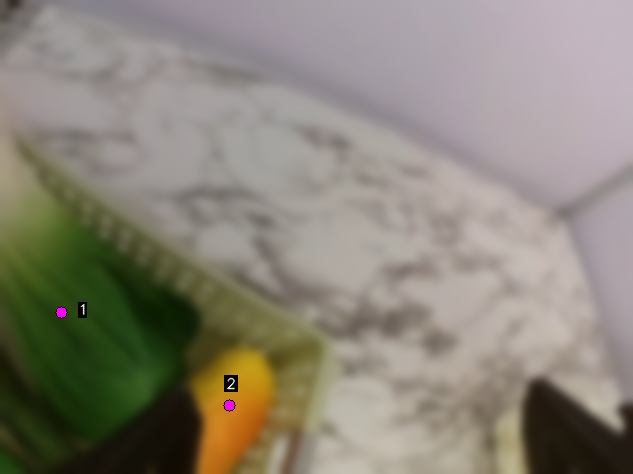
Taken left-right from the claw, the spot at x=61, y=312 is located 6 inches to the left.
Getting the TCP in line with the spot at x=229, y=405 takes 3 inches to the left and 4 inches down.
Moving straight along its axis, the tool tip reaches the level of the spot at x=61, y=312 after 2 inches.
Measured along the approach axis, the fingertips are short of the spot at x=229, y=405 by 3 inches.
